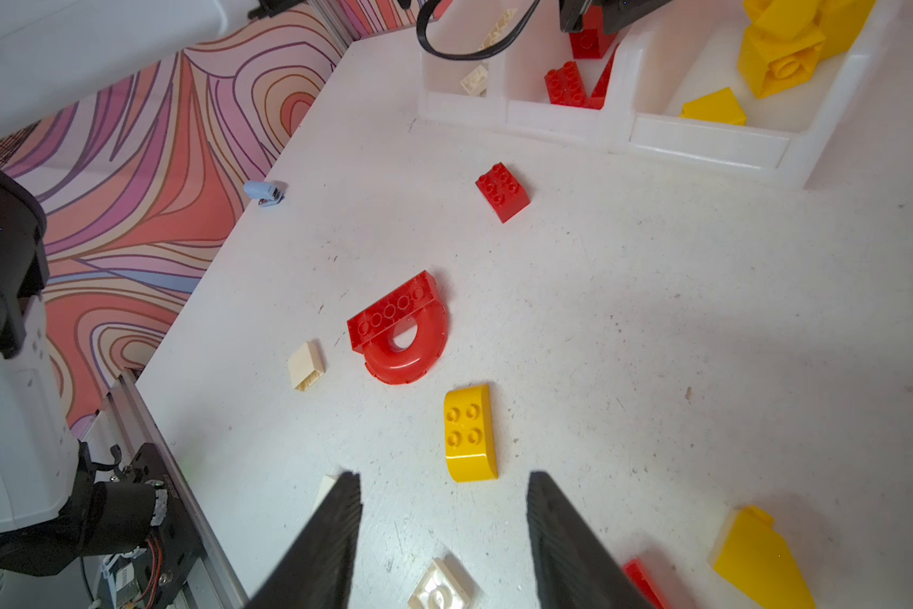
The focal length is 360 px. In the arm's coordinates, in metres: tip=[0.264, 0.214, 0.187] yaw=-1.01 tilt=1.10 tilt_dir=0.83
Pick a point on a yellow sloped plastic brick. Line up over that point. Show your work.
Yellow sloped plastic brick: pixel (753, 558)
Where the gripper would land: (568, 518)
Gap right in the image ≈ 0.084 m
Gap up in the image ≈ -0.016 m
Image right, in the arm's axes = (cos(yaw), sin(yaw)) = (cos(-1.01), sin(-1.01)) = (0.532, -0.847)
Image up, in the arm's axes = (-sin(yaw), cos(yaw)) = (0.847, 0.532)
Move = gap right × image right + gap up × image up = 0.084 × (0.532, -0.847) + (-0.016) × (0.847, 0.532) = (0.031, -0.080) m
New position = tip + move = (0.264, 0.214) + (0.031, -0.080) = (0.295, 0.134) m
Length of the move = √(0.031² + (-0.080)²) = 0.086 m
Lined up before the move (within 0.02 m)? 0.086 ≥ 0.02, so no
